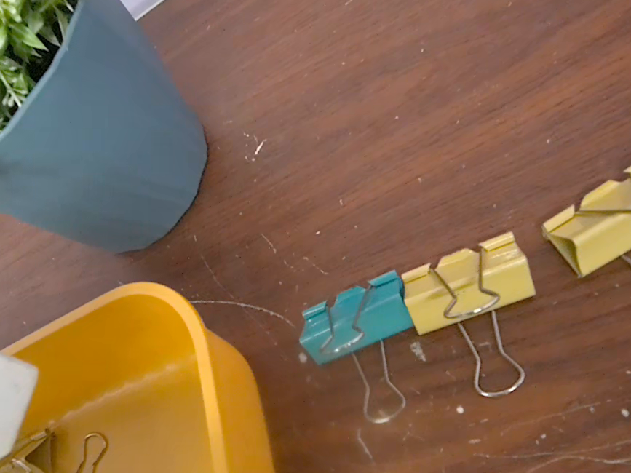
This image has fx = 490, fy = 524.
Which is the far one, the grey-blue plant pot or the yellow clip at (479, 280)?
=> The grey-blue plant pot
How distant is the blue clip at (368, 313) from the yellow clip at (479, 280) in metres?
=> 0.049 meters
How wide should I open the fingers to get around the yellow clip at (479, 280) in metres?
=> 0.029 meters
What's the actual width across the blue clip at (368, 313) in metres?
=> 0.027 meters
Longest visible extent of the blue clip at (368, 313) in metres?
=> 0.051 meters
